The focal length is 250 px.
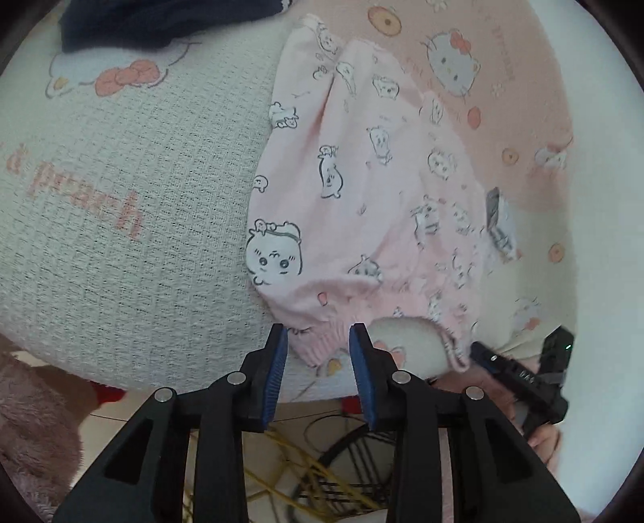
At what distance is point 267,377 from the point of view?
77mm

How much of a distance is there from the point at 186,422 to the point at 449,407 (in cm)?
8.2

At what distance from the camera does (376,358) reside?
8.7 centimetres

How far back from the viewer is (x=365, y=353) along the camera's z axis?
90 millimetres

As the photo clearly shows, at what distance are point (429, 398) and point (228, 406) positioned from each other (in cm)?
5.9

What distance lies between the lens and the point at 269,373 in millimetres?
79

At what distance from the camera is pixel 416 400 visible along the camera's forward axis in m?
0.061

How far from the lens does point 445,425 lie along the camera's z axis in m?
0.058

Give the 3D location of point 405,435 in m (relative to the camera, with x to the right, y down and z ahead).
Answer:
(0.023, 0.043, 0.049)

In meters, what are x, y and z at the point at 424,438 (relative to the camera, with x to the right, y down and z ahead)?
(0.027, 0.043, 0.046)

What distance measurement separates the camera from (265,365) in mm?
82

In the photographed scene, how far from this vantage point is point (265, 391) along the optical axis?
2.77 inches

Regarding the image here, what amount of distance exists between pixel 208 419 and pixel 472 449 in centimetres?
7.1

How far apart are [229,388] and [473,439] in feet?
0.240

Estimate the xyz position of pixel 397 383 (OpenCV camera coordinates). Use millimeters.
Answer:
(26, 37, 70)

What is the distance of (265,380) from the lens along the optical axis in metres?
0.075

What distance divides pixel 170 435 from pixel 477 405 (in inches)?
3.51
